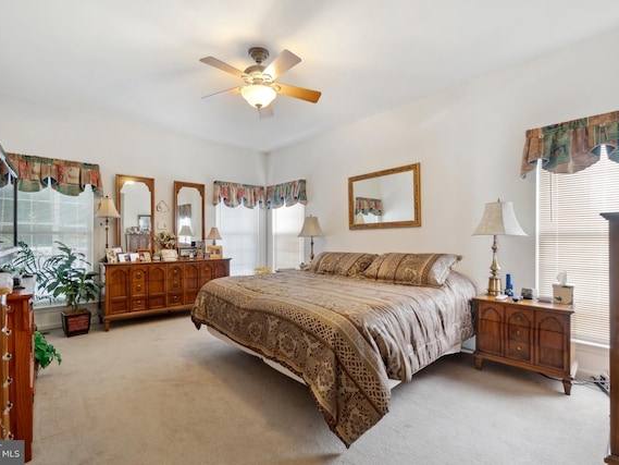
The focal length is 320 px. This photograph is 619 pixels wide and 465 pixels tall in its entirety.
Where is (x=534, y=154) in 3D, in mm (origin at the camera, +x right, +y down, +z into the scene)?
(1922, -671, 2816)

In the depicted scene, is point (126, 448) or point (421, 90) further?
point (421, 90)

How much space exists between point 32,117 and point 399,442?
16.4 ft

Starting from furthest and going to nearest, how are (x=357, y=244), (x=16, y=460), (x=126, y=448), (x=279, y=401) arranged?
1. (x=357, y=244)
2. (x=279, y=401)
3. (x=126, y=448)
4. (x=16, y=460)

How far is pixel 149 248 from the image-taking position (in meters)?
4.53

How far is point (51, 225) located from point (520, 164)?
5289 millimetres

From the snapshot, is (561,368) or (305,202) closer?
(561,368)

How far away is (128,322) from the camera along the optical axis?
421cm

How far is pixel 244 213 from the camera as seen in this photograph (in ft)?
18.8

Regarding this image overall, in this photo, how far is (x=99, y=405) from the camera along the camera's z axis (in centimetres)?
213

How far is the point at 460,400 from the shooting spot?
2.30 m

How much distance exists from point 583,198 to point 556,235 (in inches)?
13.9

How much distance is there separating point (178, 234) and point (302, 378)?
364 centimetres

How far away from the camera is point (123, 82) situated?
3.17 metres

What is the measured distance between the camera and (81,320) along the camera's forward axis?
3.65 m

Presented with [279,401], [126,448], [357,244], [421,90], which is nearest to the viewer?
[126,448]

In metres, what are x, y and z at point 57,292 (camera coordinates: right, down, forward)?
(-2.90, 0.69, 3.54)

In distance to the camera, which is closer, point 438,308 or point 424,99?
point 438,308

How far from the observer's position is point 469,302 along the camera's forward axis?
2.99 m

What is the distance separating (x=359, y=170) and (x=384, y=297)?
2375 mm

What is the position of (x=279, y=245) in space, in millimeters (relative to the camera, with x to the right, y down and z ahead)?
(-560, 235, 5740)

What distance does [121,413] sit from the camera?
6.73 feet

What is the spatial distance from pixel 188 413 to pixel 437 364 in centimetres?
216
